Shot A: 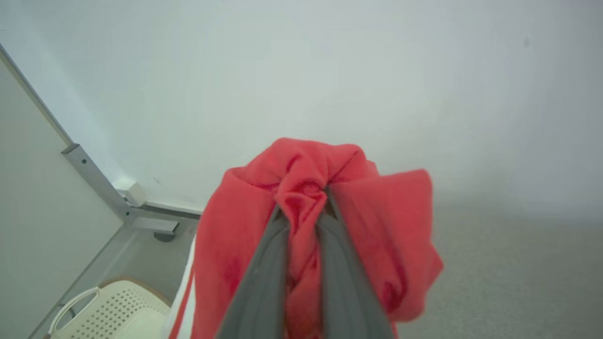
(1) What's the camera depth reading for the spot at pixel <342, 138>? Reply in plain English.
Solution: Maybe 0.484 m.
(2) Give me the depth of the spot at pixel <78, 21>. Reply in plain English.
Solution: 0.453 m or so.
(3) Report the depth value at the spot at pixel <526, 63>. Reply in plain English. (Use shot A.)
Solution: Roughly 0.329 m from the viewpoint.
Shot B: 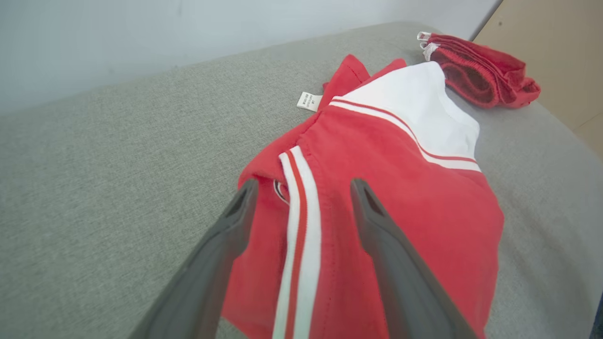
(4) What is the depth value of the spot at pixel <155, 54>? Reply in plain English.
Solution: It's about 0.348 m away.
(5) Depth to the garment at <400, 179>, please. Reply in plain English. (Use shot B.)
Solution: Approximately 0.151 m.
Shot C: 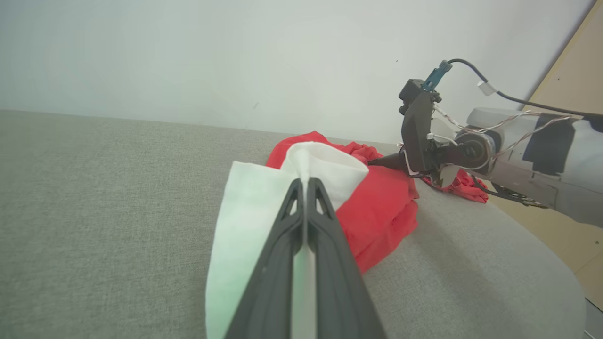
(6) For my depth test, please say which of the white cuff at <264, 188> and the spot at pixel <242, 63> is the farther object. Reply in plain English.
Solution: My answer is the spot at pixel <242, 63>.
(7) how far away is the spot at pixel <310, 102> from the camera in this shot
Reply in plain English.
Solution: About 0.618 m from the camera.
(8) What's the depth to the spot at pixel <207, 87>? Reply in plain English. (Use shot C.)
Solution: 0.500 m from the camera.
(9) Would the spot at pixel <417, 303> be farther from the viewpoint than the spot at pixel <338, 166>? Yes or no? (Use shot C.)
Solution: Yes.
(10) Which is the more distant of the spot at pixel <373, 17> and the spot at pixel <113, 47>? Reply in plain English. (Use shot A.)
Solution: Farther: the spot at pixel <113, 47>
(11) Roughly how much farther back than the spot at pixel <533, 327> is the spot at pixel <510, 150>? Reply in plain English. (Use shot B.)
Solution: Looks like 0.097 m.
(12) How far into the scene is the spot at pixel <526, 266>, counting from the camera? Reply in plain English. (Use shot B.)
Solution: Maybe 0.196 m.
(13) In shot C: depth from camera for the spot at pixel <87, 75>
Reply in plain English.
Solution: Roughly 0.405 m from the viewpoint.
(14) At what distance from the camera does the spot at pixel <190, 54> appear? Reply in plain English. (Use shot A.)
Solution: The camera is 0.449 m from the spot at pixel <190, 54>.
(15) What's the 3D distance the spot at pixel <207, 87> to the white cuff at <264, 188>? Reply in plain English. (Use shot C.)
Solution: Approximately 0.474 m.
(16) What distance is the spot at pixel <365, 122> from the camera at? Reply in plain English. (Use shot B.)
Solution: Its depth is about 0.173 m.
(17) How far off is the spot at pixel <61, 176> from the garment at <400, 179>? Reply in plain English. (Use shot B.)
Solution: About 0.239 m apart.
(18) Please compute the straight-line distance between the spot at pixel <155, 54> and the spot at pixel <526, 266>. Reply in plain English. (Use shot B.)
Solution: Straight line: 0.534 m.
